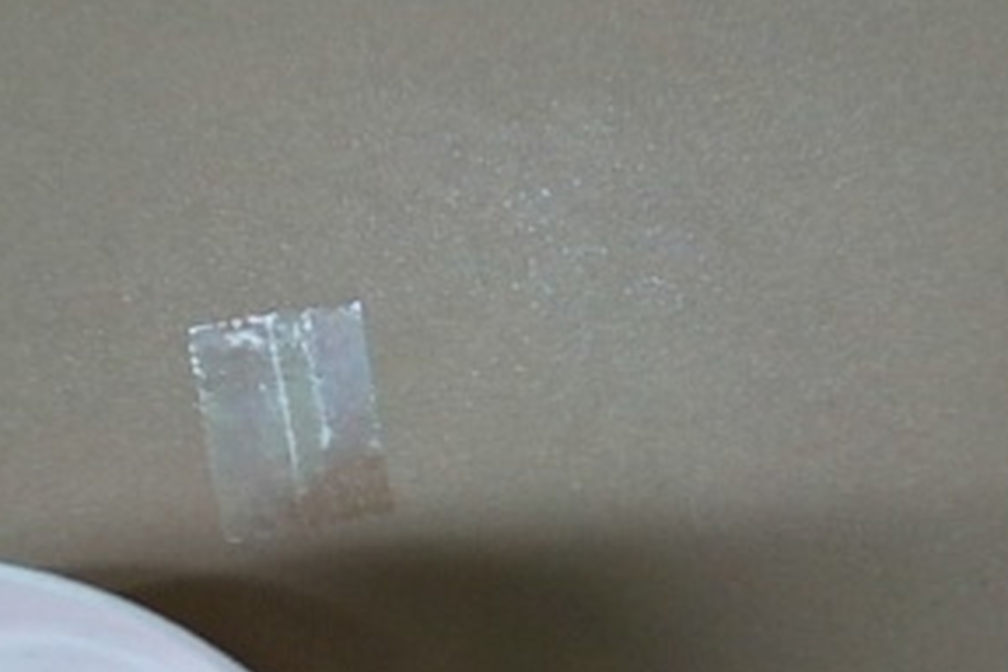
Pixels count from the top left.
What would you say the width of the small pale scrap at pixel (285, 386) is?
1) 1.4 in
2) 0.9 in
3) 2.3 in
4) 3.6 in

2) 0.9 in

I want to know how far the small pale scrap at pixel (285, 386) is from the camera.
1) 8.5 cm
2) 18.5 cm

2) 18.5 cm

